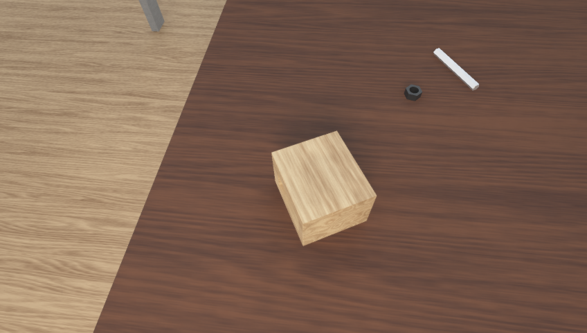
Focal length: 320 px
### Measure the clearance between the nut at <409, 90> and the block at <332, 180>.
12.2 centimeters

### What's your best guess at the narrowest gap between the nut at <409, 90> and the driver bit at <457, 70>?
5.6 centimeters

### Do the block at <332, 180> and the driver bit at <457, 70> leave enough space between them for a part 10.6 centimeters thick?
yes

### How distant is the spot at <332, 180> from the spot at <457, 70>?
23.9 centimeters

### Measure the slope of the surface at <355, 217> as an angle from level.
90°

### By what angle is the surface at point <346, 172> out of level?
0°

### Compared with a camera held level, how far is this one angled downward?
57°

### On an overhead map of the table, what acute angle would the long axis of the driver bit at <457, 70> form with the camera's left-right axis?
66°

